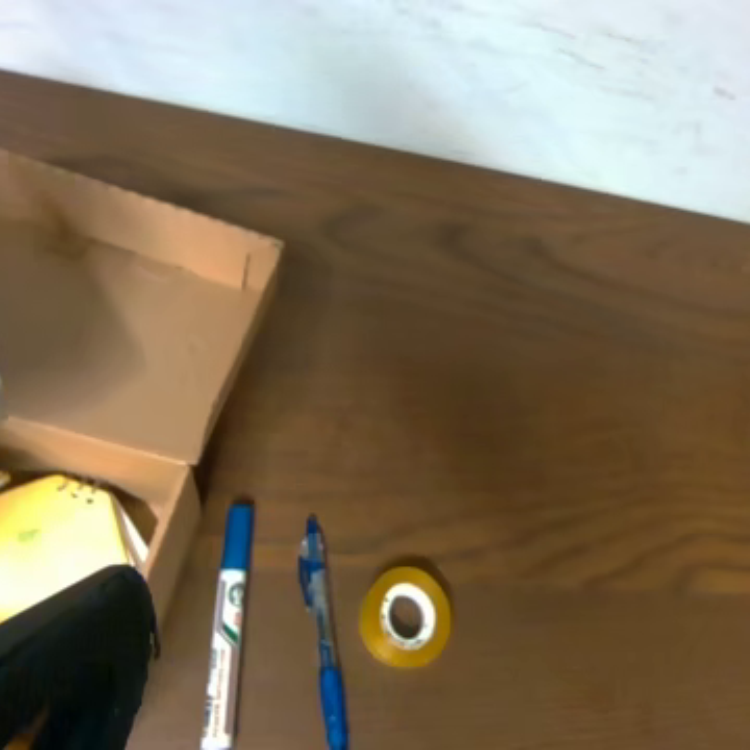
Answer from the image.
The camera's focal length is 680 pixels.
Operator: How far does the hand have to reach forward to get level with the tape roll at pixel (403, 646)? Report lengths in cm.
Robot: 22.4cm
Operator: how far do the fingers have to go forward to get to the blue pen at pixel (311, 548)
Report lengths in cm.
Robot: 26.2cm
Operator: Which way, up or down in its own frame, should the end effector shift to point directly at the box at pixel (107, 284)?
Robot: down
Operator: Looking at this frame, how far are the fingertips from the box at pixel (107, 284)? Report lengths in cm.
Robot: 36.4cm
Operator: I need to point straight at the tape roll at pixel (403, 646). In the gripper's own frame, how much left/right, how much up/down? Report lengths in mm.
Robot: 41mm left, 243mm down
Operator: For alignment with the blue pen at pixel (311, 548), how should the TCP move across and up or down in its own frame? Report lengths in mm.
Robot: 99mm left, 202mm down
